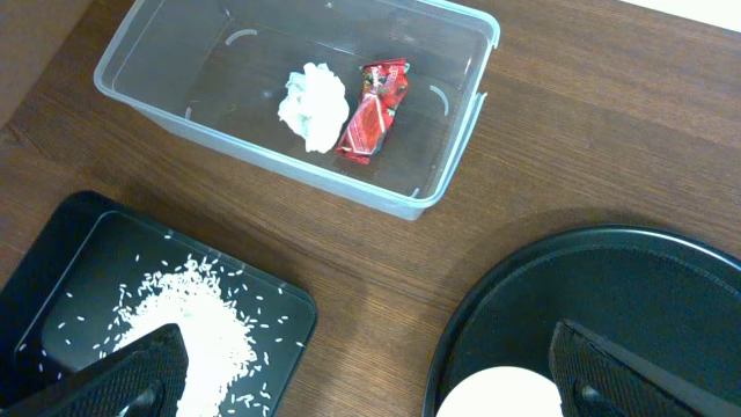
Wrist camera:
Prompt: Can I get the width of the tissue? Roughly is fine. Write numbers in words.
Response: Seven centimetres

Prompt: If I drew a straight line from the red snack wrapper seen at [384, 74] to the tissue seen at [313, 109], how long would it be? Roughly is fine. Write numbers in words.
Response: Nine centimetres

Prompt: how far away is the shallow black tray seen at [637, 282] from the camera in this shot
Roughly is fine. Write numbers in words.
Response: Thirty-five centimetres

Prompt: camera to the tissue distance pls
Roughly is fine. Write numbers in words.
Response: Thirty-seven centimetres

